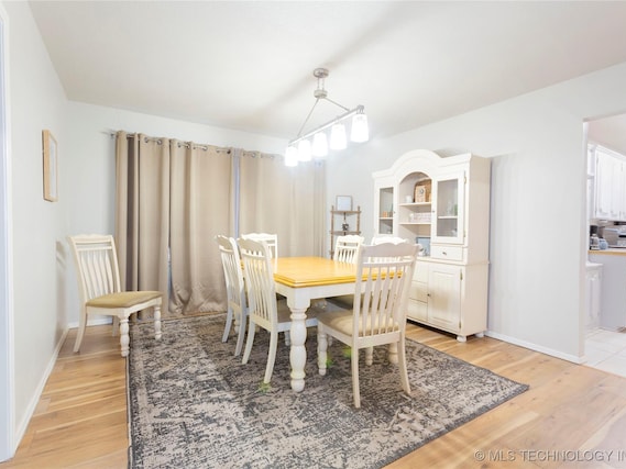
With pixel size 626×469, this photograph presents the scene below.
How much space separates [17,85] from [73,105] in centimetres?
196

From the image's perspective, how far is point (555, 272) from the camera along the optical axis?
2616 mm

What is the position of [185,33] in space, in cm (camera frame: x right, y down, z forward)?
(-79, -126, 205)

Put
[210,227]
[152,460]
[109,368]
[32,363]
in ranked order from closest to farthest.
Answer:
[152,460] → [32,363] → [109,368] → [210,227]

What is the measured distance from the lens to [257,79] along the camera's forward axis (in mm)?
2647

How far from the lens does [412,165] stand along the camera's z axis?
135 inches

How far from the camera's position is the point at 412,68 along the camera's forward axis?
2371 millimetres

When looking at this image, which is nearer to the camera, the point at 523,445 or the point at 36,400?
the point at 523,445

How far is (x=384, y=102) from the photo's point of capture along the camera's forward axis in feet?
9.94

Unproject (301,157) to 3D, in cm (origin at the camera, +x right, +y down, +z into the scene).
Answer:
(-9, -62, 262)

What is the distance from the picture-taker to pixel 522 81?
254 cm

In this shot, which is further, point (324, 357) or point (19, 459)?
point (324, 357)

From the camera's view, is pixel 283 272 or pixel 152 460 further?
pixel 283 272

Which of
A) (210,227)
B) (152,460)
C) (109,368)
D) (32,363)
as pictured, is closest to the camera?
(152,460)

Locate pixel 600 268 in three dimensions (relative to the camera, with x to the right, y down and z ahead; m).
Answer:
(3.08, 0.37, 3.36)

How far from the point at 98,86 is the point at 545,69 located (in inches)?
144

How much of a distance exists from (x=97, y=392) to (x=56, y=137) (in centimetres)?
204

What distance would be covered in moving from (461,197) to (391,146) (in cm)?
150

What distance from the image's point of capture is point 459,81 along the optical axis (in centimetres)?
257

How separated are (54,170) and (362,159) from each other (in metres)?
3.41

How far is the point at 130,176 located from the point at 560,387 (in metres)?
4.20

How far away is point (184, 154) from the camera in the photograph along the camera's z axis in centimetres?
379

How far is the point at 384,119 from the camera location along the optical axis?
3.49m
